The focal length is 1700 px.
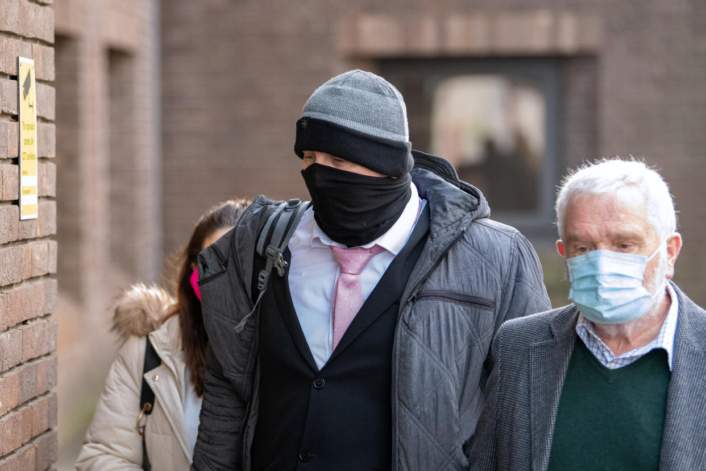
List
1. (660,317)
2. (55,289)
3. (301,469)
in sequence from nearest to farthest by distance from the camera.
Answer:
(660,317)
(301,469)
(55,289)

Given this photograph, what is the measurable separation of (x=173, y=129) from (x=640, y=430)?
11.2 m

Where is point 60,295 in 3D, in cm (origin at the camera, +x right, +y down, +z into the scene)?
(-205, 42, 1194)

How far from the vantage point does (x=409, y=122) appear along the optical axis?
1449cm

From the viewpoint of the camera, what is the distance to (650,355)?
12.4ft

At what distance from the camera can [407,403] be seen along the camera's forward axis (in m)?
4.42

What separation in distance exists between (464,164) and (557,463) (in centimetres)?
1106

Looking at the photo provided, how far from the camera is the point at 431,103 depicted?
1466 centimetres

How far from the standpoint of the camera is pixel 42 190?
530 cm

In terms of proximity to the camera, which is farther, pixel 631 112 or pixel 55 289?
pixel 631 112

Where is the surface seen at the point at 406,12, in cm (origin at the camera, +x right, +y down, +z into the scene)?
(44, -183, 1394)

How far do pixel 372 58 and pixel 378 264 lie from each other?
381 inches

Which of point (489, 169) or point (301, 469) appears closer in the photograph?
point (301, 469)

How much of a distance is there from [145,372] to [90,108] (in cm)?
691

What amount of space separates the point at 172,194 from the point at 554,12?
362 cm

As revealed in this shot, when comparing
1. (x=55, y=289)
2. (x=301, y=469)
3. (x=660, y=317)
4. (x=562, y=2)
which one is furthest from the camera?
(x=562, y=2)

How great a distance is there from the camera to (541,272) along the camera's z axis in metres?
4.93

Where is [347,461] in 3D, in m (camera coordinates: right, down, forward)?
(-0.02, 0.60, 4.52)

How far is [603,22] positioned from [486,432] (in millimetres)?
9984

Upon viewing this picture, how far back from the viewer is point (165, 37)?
14.4 meters

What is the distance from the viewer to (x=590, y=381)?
3.83 m

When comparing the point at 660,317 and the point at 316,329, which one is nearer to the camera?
the point at 660,317

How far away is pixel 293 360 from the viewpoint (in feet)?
15.5
